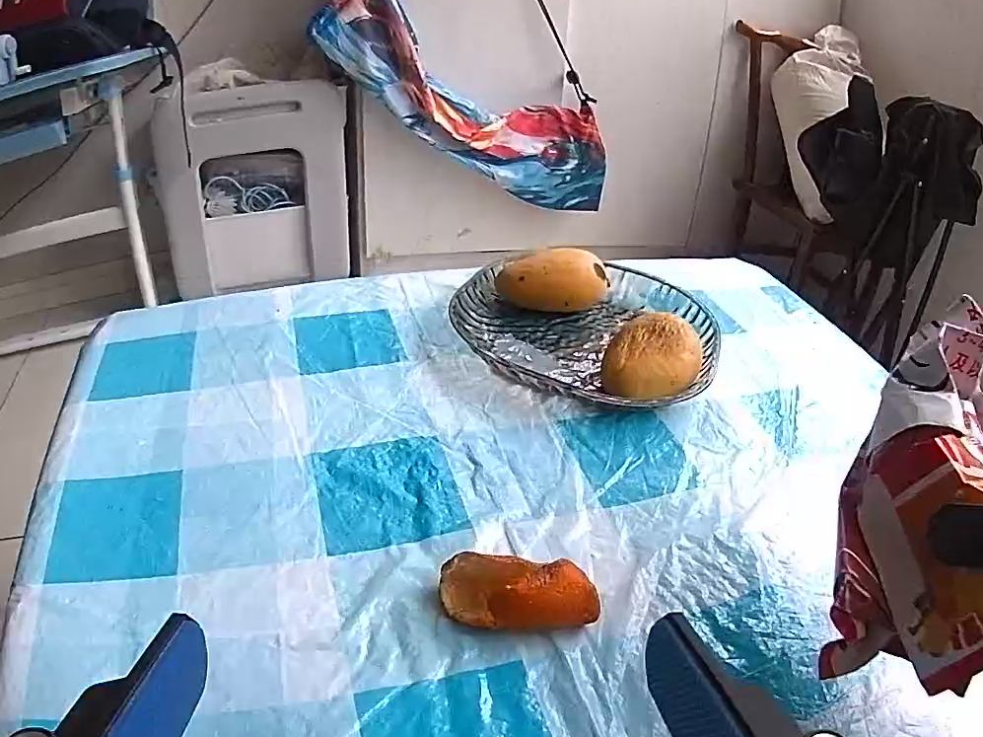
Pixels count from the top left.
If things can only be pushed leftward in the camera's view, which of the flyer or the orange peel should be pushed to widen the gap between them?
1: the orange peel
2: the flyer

1

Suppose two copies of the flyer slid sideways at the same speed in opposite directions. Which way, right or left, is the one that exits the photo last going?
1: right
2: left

2

